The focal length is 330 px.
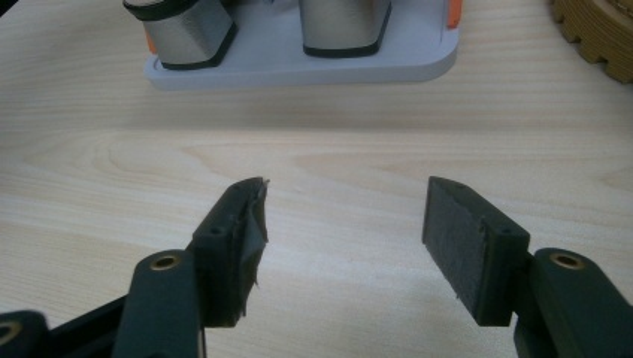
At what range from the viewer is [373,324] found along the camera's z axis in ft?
0.438

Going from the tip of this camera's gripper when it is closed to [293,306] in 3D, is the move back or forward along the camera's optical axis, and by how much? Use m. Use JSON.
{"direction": "forward", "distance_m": 0.034}

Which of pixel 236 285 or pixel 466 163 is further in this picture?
pixel 466 163

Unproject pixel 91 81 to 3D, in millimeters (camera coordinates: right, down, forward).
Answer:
(-209, -91, 301)

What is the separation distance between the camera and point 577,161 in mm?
146

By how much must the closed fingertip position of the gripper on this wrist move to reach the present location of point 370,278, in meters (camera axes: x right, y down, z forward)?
(0.015, 0.037, 0.031)

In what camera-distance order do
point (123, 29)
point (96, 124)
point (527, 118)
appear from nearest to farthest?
point (527, 118) < point (96, 124) < point (123, 29)

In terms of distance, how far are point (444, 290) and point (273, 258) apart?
0.079 m

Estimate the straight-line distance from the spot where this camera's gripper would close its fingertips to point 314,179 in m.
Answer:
0.067

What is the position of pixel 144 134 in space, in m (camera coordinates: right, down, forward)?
(-0.127, -0.032, 0.238)

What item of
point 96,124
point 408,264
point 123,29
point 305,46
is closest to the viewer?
point 408,264

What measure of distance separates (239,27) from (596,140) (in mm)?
245

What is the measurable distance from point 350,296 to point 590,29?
17.8 cm

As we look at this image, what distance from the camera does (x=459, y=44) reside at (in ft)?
0.662

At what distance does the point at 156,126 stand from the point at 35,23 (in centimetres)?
33.8

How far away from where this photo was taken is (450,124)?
17.3 cm

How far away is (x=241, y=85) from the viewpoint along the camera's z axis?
0.769 feet

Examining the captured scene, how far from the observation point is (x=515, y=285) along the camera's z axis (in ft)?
0.227

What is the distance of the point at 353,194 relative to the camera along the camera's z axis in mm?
167

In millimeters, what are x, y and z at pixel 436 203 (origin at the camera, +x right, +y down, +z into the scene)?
(35, 7, 94)

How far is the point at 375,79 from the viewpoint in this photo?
0.201 m

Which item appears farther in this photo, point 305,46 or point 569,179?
point 305,46

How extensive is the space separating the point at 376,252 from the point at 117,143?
0.208 metres

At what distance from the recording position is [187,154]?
0.215 m

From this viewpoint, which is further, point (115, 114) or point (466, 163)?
point (115, 114)

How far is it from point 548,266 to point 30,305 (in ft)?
0.816

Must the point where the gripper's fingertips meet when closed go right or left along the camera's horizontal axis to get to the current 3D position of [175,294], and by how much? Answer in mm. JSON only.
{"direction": "left", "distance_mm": 33}
